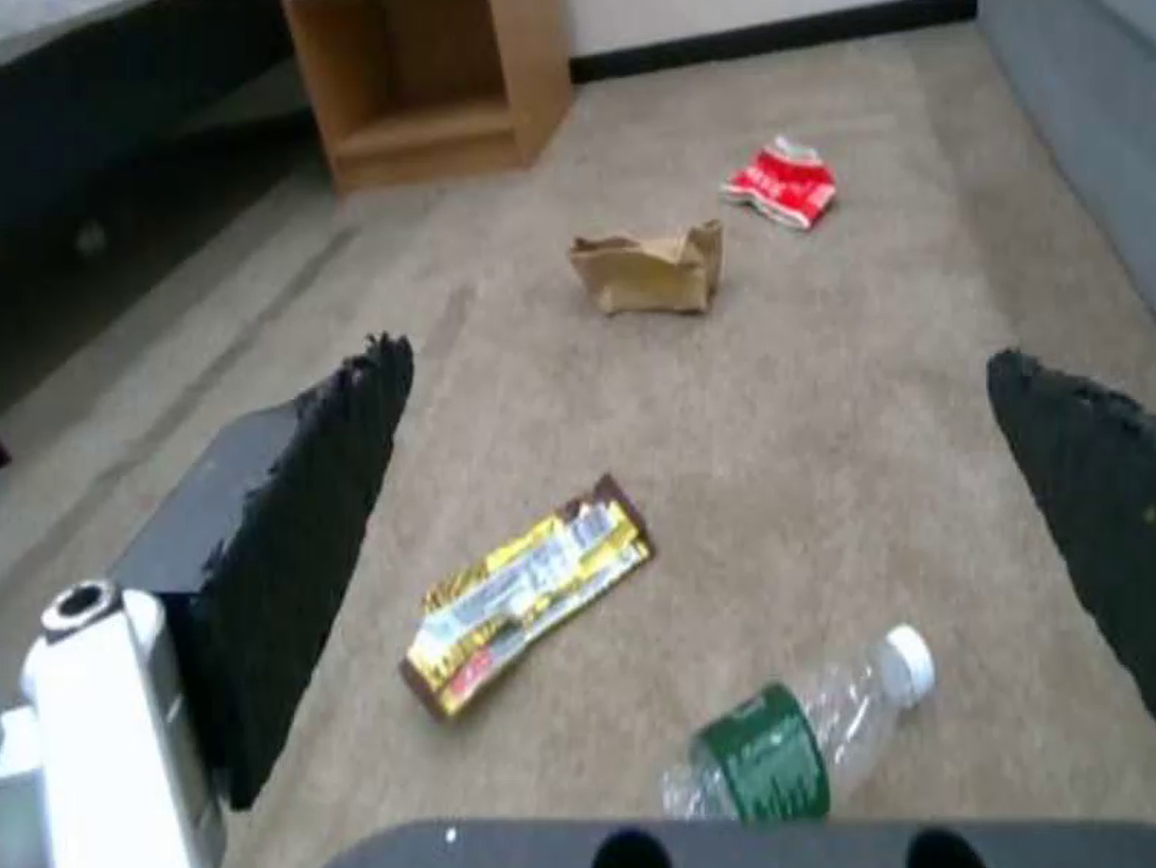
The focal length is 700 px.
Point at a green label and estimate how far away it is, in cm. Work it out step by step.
Pixel: (763, 744)
Edge pixels: (729, 791), (815, 740)
Apparent size = sqrt((815 - 729)^2 + (791 - 740)^2) = 100 px
Actual size: about 5.0 cm
Distance = focal length * actual size / apparent size = 700 * 5.0 / 100 = 35.0 cm
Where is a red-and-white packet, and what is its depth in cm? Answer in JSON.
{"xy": [786, 182], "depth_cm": 97.5}
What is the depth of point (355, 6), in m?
1.403
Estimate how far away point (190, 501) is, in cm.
7.9
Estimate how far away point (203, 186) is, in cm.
159.0
